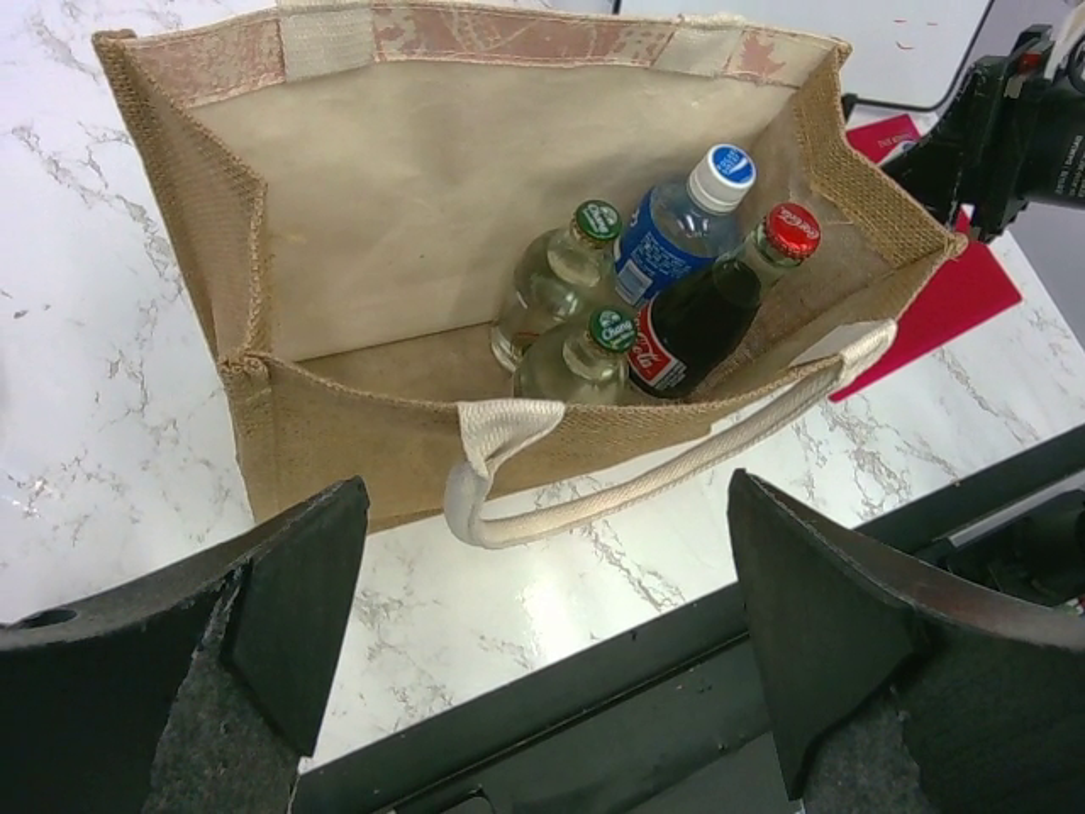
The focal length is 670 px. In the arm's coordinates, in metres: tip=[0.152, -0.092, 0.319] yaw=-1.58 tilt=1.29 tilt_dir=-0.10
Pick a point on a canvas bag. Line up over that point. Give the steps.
Canvas bag: pixel (356, 161)
Going straight down, the gripper lands at: (415, 620)
Error right in the picture ≈ -0.060 m
Error up in the picture ≈ 0.200 m
Picture right, in the arm's axes = (cos(yaw), sin(yaw)) = (cos(-1.58), sin(-1.58)) = (-0.009, -1.000)
Picture up, in the arm's axes = (-sin(yaw), cos(yaw)) = (1.000, -0.009)
Move = error right × picture right + error up × picture up = -0.060 × (-0.009, -1.000) + 0.200 × (1.000, -0.009) = (0.201, 0.058) m
Target = tip + move = (0.152, -0.092) + (0.201, 0.058) = (0.353, -0.034) m
Length of the move = √(0.201² + 0.058²) = 0.209 m
Lined up to begin with (within 0.02 m)? 0.209 ≥ 0.02, so no
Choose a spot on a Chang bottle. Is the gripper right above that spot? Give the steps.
Chang bottle: pixel (573, 365)
Going straight down, the gripper lands at: (415, 620)
Error right in the picture ≈ 0.063 m
Error up in the picture ≈ 0.122 m
Picture right, in the arm's axes = (cos(yaw), sin(yaw)) = (cos(-1.58), sin(-1.58)) = (-0.009, -1.000)
Picture up, in the arm's axes = (-sin(yaw), cos(yaw)) = (1.000, -0.009)
Move = error right × picture right + error up × picture up = 0.063 × (-0.009, -1.000) + 0.122 × (1.000, -0.009) = (0.121, -0.064) m
Target = tip + move = (0.152, -0.092) + (0.121, -0.064) = (0.273, -0.156) m
Length of the move = √(0.121² + (-0.064)²) = 0.137 m
Lined up (within 0.02 m)? 0.137 ≥ 0.02, so no
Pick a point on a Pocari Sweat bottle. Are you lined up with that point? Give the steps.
Pocari Sweat bottle: pixel (684, 224)
Going straight down, the gripper lands at: (415, 620)
Error right in the picture ≈ 0.120 m
Error up in the picture ≈ 0.203 m
Picture right, in the arm's axes = (cos(yaw), sin(yaw)) = (cos(-1.58), sin(-1.58)) = (-0.009, -1.000)
Picture up, in the arm's axes = (-sin(yaw), cos(yaw)) = (1.000, -0.009)
Move = error right × picture right + error up × picture up = 0.120 × (-0.009, -1.000) + 0.203 × (1.000, -0.009) = (0.202, -0.122) m
Target = tip + move = (0.152, -0.092) + (0.202, -0.122) = (0.354, -0.214) m
Length of the move = √(0.202² + (-0.122)²) = 0.236 m
Lined up (within 0.02 m)? 0.236 ≥ 0.02, so no
